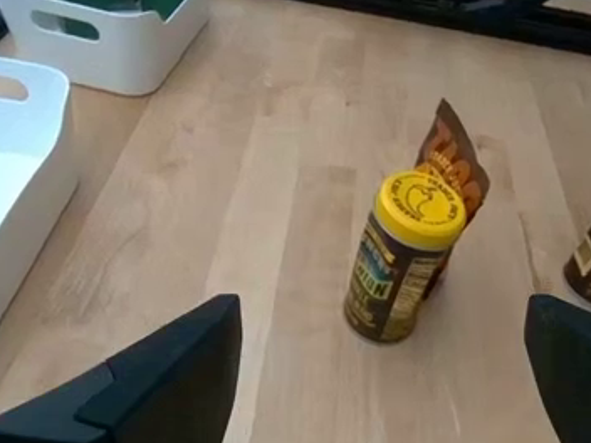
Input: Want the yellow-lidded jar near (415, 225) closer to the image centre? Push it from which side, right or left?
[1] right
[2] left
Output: 1
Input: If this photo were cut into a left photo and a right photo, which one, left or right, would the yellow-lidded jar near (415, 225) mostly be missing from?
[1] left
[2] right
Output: 1
